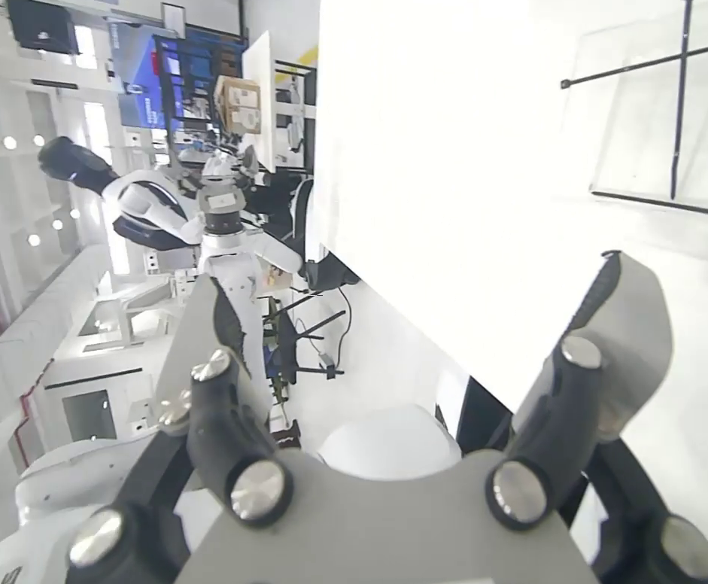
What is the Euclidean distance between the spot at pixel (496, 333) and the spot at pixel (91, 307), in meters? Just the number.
6.664
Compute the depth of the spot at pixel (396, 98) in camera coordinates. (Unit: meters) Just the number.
0.420
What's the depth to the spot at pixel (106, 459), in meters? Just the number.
0.596
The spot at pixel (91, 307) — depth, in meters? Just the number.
5.658
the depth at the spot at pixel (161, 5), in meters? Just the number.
4.370
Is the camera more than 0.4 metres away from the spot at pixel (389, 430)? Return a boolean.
true
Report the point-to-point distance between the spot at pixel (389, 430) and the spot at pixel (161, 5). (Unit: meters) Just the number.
6.039
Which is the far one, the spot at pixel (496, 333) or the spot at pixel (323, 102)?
spot at pixel (323, 102)
